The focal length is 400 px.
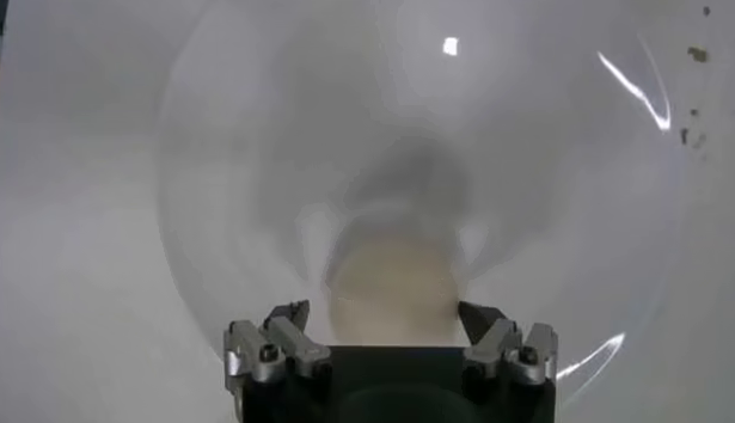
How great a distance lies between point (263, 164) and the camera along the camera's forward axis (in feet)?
0.81

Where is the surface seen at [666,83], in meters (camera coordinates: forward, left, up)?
(0.271, -0.204, 0.088)

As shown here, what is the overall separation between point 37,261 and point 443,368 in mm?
253

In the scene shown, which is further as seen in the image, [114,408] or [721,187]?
[721,187]

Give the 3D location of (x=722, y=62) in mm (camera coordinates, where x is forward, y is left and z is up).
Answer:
(273, -243, 102)

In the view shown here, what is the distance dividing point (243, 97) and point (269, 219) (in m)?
0.07

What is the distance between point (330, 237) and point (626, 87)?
0.21 meters

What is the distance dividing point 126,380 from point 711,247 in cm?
40.3

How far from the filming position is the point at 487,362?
0.485ft

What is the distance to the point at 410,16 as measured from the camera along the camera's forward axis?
249 millimetres

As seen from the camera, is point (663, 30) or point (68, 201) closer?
point (68, 201)

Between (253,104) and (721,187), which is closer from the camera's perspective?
(253,104)

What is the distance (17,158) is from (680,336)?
0.45 meters

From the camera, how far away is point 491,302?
0.849 ft

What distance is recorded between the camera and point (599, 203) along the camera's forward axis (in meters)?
0.26

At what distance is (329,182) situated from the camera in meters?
0.25

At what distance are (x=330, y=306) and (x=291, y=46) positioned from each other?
0.533 ft

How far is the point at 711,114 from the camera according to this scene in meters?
0.27

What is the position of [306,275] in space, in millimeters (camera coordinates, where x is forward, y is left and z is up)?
(251, 39, -41)

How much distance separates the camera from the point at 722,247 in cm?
27.6

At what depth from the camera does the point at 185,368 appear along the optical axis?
248 mm
